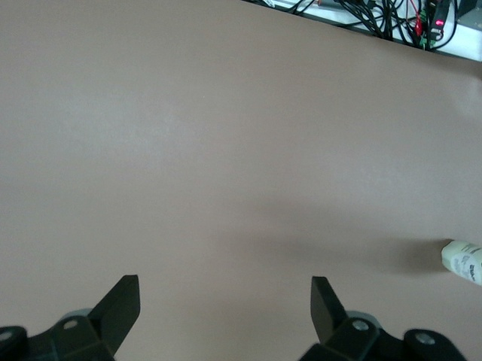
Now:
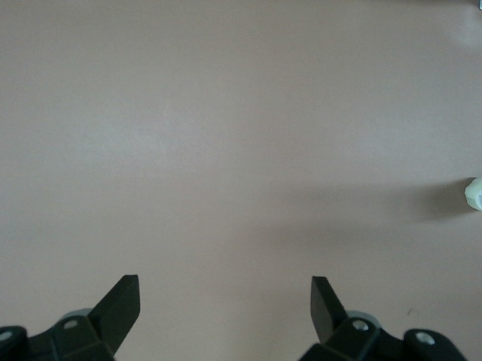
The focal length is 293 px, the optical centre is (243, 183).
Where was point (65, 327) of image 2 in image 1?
on the gripper
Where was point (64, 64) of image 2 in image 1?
[70, 47]
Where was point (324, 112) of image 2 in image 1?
[324, 150]
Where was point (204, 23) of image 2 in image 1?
[224, 38]
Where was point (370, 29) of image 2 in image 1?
[383, 79]
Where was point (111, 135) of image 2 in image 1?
[105, 130]
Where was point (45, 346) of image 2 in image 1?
on the gripper
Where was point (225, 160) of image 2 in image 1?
[218, 178]
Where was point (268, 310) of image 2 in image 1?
[232, 336]
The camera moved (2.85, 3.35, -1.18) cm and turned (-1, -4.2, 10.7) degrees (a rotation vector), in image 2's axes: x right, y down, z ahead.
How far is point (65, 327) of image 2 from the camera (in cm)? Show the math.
Match in image 1: it moves with the camera, so can't triangulate
Estimated depth ≈ 10.9 cm
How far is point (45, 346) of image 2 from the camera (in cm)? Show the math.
Match in image 1: it moves with the camera, so can't triangulate
Estimated depth ≈ 10.2 cm
